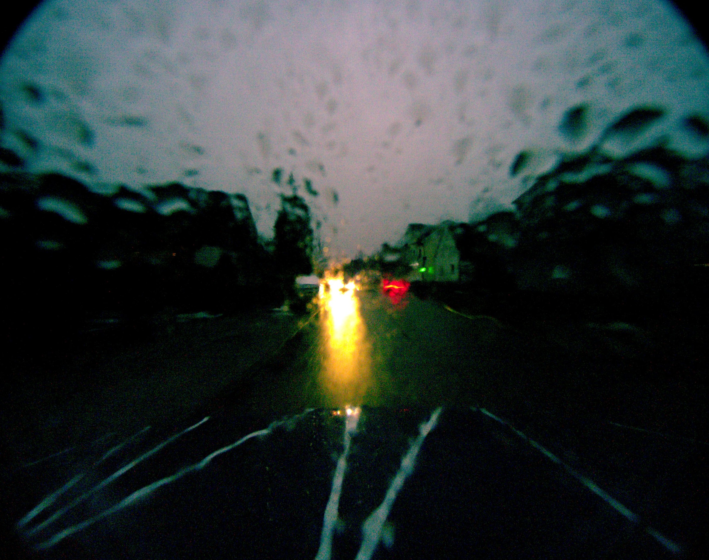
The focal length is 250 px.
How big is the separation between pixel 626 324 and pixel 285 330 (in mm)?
10638

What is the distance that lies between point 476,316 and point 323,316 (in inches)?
264

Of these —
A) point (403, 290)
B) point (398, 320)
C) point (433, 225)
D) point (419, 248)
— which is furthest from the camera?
point (433, 225)

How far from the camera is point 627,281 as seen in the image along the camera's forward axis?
15.0 meters

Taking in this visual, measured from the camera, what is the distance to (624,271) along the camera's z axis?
1512cm

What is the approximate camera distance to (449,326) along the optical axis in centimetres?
858

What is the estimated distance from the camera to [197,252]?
45.1 ft

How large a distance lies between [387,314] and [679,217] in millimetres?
15828

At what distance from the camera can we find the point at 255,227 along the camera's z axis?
70.2ft

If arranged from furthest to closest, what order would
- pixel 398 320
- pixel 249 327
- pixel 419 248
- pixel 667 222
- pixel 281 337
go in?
pixel 419 248
pixel 667 222
pixel 398 320
pixel 249 327
pixel 281 337

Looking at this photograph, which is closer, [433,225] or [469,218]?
[469,218]

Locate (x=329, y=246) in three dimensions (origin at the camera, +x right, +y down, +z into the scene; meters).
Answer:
(-2.47, -3.40, 23.12)

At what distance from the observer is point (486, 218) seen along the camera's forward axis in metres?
17.7

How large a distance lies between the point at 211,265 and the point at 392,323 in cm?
1179

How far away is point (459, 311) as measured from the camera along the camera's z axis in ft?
40.8

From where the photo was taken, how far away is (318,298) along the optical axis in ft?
53.0

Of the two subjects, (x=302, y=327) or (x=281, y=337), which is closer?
(x=281, y=337)

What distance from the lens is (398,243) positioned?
126 ft

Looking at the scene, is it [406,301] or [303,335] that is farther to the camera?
[406,301]

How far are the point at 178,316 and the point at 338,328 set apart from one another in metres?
7.00

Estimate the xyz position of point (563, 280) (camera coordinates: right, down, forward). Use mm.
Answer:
(15394, -127, 18493)

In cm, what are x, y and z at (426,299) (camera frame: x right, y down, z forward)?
(573, 134, 2014)

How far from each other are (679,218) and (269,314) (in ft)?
68.7
